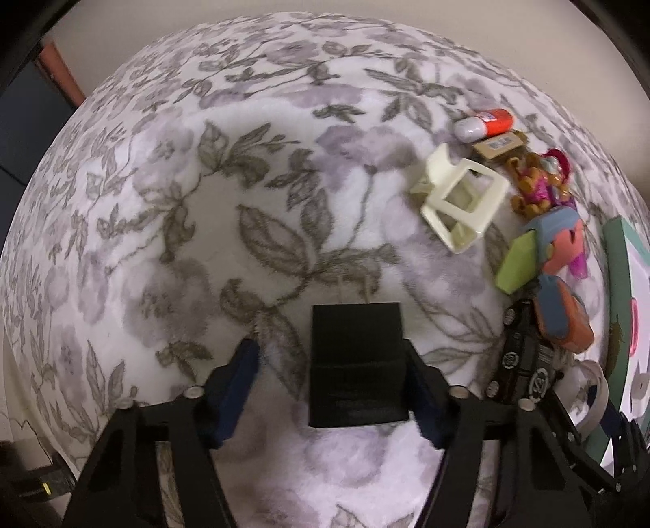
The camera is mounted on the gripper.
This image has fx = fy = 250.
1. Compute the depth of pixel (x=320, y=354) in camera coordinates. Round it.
4 in
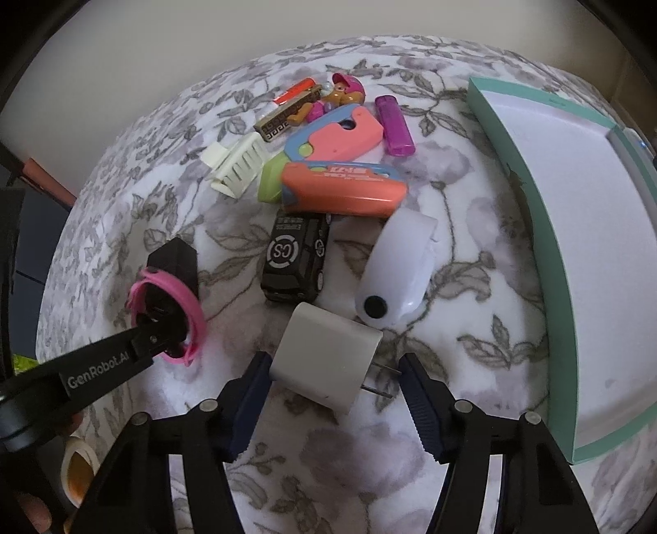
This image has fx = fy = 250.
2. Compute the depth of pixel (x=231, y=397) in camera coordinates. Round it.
3 in
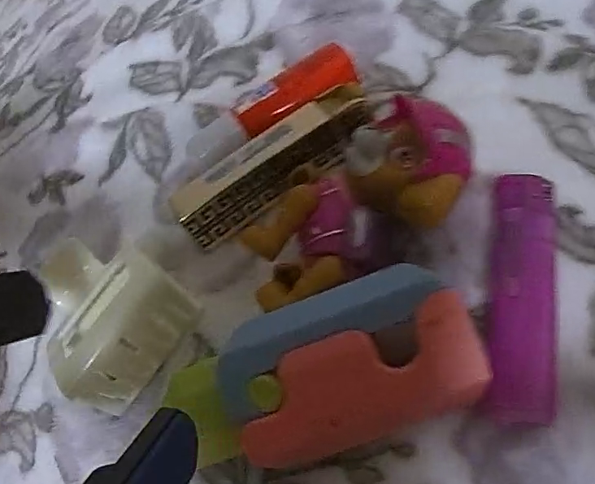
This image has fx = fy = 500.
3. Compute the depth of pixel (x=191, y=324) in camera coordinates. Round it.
7 in
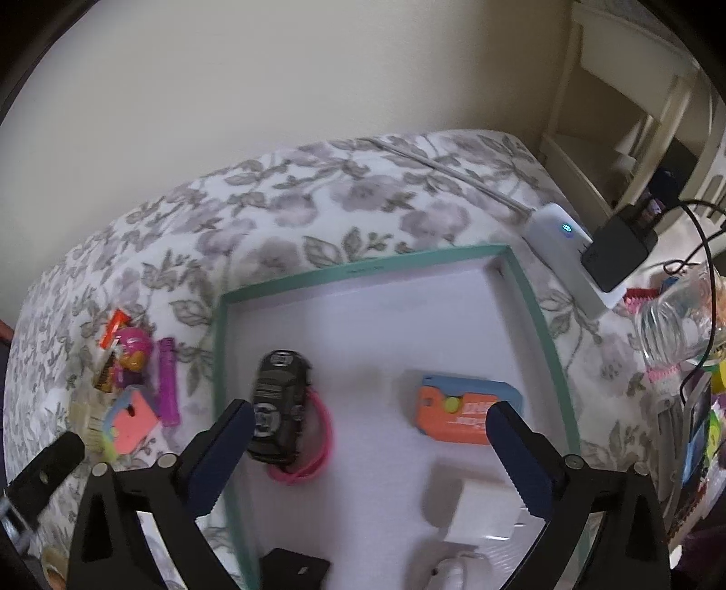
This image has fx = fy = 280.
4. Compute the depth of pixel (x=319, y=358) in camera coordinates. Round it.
8 in
